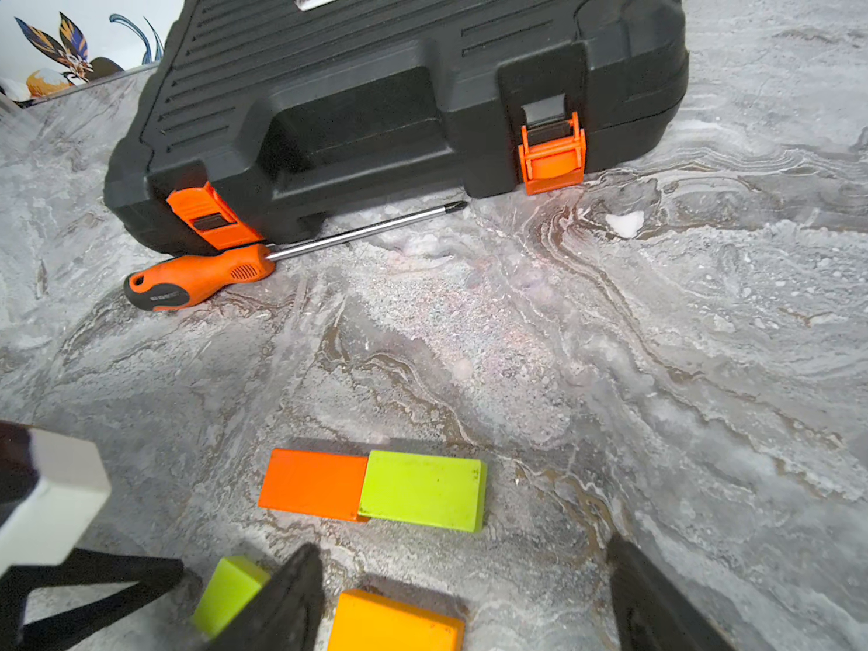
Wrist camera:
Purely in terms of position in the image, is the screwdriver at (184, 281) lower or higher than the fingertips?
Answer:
higher
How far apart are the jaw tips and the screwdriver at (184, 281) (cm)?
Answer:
28.8 centimeters
